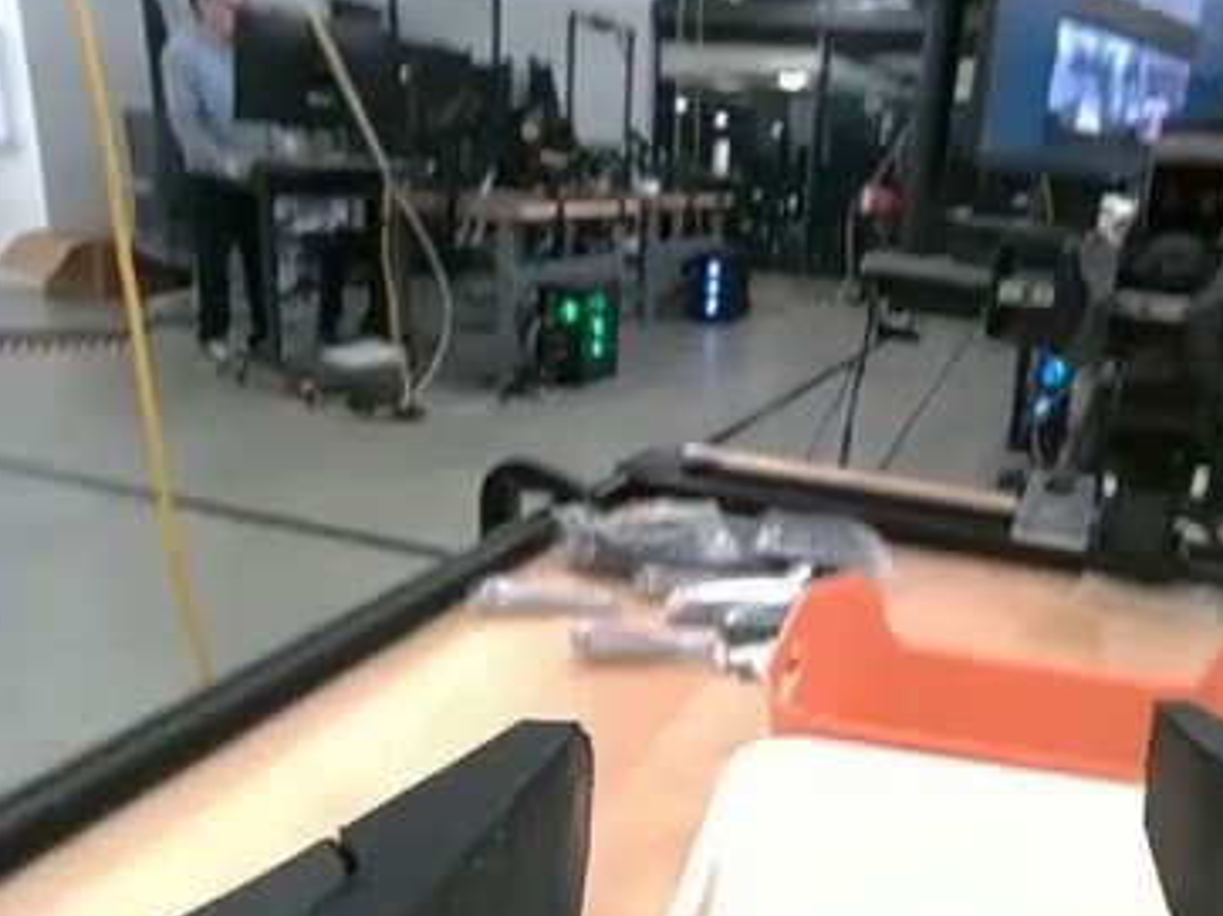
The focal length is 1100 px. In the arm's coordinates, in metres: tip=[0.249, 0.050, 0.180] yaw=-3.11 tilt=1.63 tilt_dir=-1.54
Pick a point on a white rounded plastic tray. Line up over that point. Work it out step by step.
White rounded plastic tray: pixel (903, 873)
Going straight down, the gripper lands: below the picture
Error right in the picture: about 0.041 m
Error up in the picture: about 0.199 m
Picture right, in the arm's axes = (cos(yaw), sin(yaw)) = (cos(-3.11), sin(-3.11)) = (-1.000, -0.032)
Picture up, in the arm's axes = (-sin(yaw), cos(yaw)) = (0.032, -1.000)
Move = error right * picture right + error up * picture up = 0.041 * (-1.000, -0.032) + 0.199 * (0.032, -1.000) = (-0.035, -0.200) m
Target = tip + move = (0.249, 0.050) + (-0.035, -0.200) = (0.214, -0.150) m
Distance to move = sqrt((-0.035)^2 + (-0.200)^2) = 0.203 m
Lined up already (within 0.02 m)? 0.203 >= 0.02, so no
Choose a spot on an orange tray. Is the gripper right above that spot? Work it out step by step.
Orange tray: pixel (859, 687)
Going straight down, the gripper lands: below the picture
Error right in the picture: about 0.039 m
Error up in the picture: about 0.333 m
Picture right, in the arm's axes = (cos(yaw), sin(yaw)) = (cos(-3.11), sin(-3.11)) = (-1.000, -0.032)
Picture up, in the arm's axes = (-sin(yaw), cos(yaw)) = (0.032, -1.000)
Move = error right * picture right + error up * picture up = 0.039 * (-1.000, -0.032) + 0.333 * (0.032, -1.000) = (-0.028, -0.334) m
Target = tip + move = (0.249, 0.050) + (-0.028, -0.334) = (0.221, -0.284) m
Distance to move = sqrt((-0.028)^2 + (-0.334)^2) = 0.335 m
Lined up (within 0.02 m)? 0.335 >= 0.02, so no
